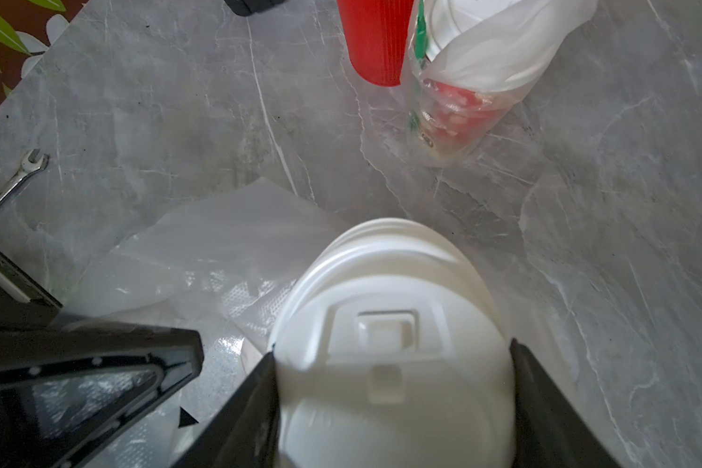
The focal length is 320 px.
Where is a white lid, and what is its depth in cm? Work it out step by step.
Position in the image: (391, 351)
Edges: (274, 345), (506, 345)
Span in pixels = 506 − 274 = 232 px
Real span ≈ 6.4 cm
Distance = focal length × real span ÷ span in pixels = 320 × 6.4 ÷ 232 = 8.8 cm
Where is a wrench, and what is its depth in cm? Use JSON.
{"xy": [34, 161], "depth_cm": 39.6}
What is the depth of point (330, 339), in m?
0.084
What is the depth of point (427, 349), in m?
0.083
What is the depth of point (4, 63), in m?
0.453
